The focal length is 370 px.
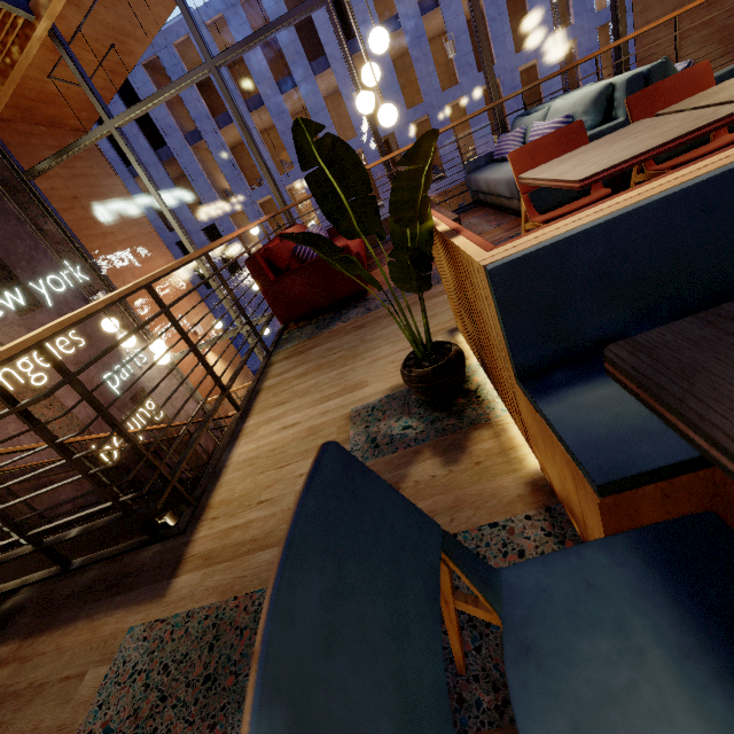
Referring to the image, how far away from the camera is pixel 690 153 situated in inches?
82.9

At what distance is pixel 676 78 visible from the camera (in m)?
2.10

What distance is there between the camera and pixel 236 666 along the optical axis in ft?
3.92

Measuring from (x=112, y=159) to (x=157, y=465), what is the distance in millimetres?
26561

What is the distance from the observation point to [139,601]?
1.62 metres

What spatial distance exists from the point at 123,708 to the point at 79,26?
9.49 metres

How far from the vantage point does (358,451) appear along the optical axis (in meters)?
1.85

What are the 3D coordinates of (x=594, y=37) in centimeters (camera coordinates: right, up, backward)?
(1164, 1686, -1877)

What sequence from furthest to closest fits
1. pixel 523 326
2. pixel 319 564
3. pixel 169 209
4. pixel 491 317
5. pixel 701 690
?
pixel 169 209 → pixel 491 317 → pixel 523 326 → pixel 701 690 → pixel 319 564

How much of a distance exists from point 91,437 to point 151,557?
3482 millimetres

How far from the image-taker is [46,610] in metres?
1.83

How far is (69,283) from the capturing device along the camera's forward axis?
660cm

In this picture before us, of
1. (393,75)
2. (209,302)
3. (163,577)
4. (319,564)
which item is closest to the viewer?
(319,564)

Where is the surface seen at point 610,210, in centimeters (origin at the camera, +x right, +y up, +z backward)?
(62, 40, -93)

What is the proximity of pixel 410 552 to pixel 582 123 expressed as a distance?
105 inches

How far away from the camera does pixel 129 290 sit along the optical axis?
211 cm

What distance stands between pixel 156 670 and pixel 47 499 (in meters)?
5.27

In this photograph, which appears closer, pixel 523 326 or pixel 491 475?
pixel 523 326

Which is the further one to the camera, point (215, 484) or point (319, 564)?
point (215, 484)

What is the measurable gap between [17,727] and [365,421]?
5.80ft

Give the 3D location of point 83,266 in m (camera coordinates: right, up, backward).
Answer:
(-5.46, 1.93, -7.05)

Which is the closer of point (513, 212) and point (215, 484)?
point (215, 484)

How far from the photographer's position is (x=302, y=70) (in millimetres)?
19266
